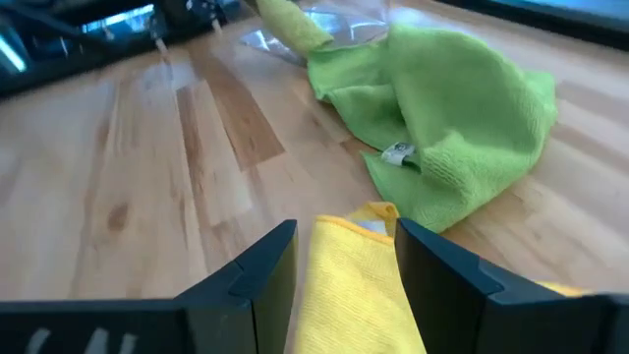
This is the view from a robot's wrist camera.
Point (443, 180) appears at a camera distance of 19 cm.
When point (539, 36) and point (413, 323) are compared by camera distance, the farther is point (539, 36).
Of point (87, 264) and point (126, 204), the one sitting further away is point (126, 204).
